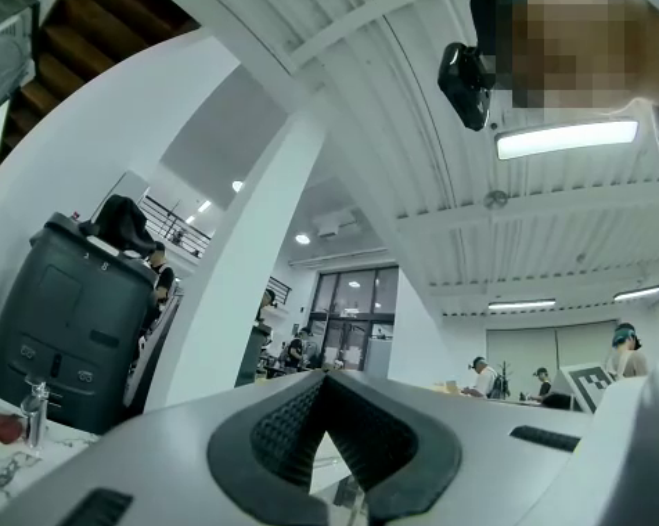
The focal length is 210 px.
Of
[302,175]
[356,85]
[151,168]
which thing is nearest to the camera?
[302,175]

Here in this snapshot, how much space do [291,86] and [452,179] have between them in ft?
5.417

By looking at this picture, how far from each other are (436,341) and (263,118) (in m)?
6.831

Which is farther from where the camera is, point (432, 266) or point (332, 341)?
point (332, 341)

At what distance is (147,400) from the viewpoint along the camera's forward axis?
1.705 ft

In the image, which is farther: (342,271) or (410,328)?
(342,271)

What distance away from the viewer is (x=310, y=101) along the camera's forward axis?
121.5 centimetres

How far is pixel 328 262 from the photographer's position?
8080mm

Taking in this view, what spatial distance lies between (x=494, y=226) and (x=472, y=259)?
81.2 centimetres

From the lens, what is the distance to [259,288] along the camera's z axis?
2.471ft

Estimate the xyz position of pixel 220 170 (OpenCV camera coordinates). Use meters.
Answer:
(-2.979, -2.575, 5.132)

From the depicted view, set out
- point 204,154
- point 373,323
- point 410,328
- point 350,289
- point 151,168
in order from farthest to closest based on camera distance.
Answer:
1. point 350,289
2. point 373,323
3. point 410,328
4. point 204,154
5. point 151,168

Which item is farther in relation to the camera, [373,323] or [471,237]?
[373,323]

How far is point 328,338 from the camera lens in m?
7.088

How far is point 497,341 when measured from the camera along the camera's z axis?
421.5 centimetres

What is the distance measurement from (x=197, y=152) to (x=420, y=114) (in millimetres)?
5586

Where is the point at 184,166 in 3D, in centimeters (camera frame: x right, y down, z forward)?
(-417.3, -284.7, 505.0)

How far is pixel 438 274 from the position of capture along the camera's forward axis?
349.6 cm

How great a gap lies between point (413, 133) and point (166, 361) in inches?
84.62

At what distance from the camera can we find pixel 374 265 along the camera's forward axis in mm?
7232

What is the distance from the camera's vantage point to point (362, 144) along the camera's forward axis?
67.48 inches

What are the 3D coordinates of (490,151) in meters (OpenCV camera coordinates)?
(1.373, -0.959, 1.421)

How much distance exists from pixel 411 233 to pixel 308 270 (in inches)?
251.82
